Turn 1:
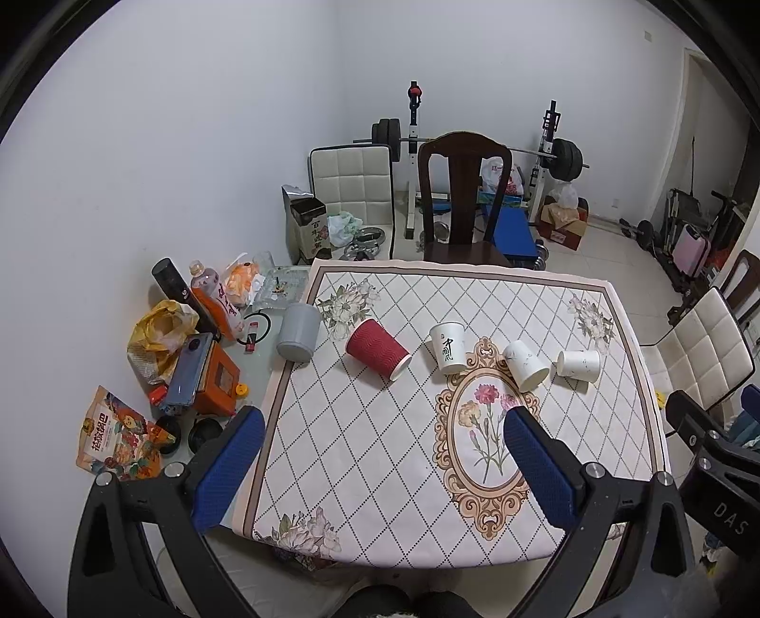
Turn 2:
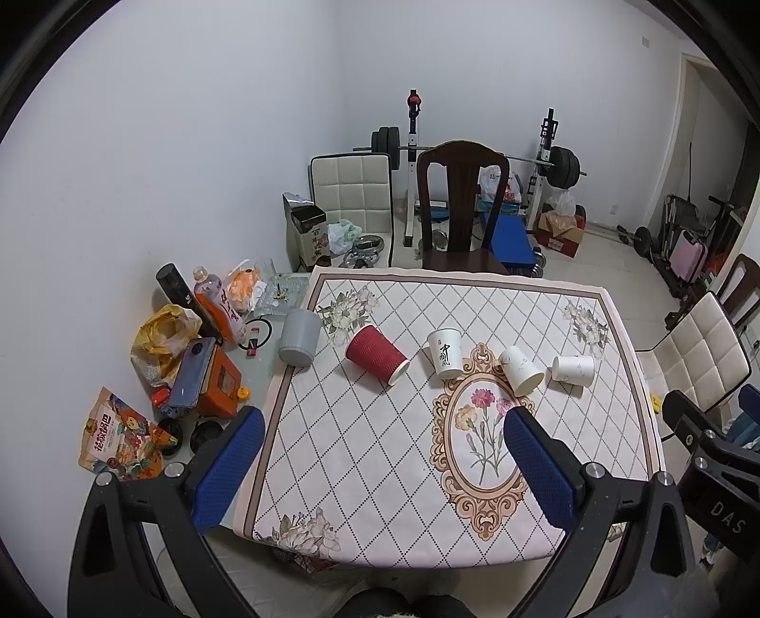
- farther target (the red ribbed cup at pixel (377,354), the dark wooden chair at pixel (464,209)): dark wooden chair
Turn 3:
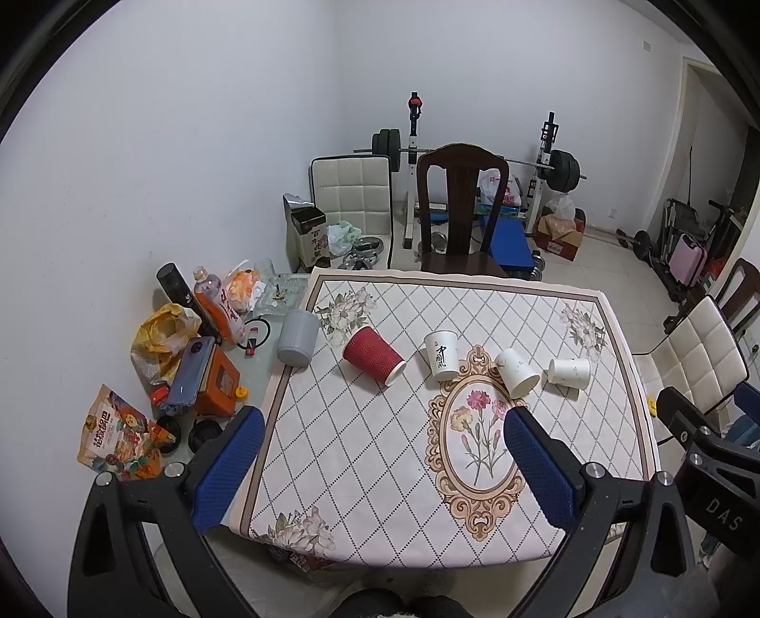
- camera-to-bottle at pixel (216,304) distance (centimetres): 56.4
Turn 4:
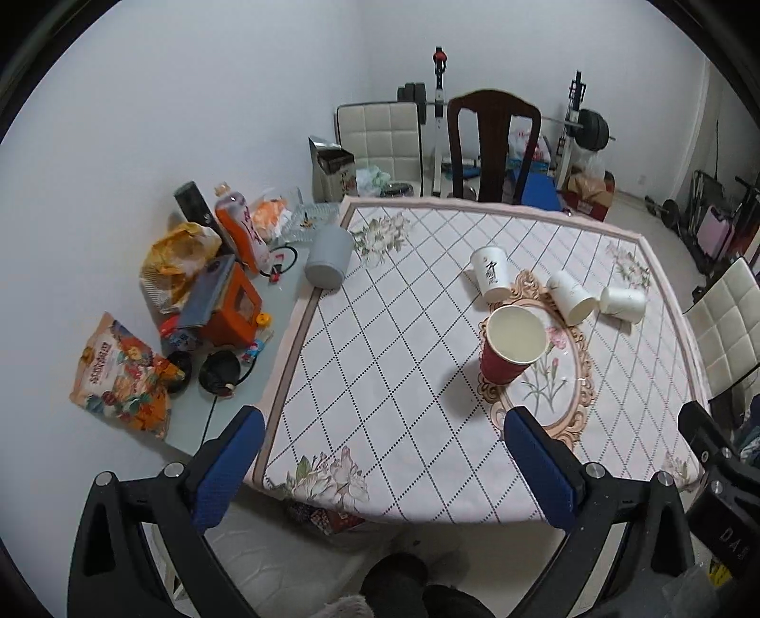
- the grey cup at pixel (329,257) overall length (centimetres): 12.8
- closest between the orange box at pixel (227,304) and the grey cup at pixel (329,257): orange box
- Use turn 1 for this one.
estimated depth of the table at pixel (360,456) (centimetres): 47.5
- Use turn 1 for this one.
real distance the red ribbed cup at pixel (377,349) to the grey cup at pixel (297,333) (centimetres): 16.4
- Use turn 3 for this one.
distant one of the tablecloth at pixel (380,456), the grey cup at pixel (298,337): grey cup
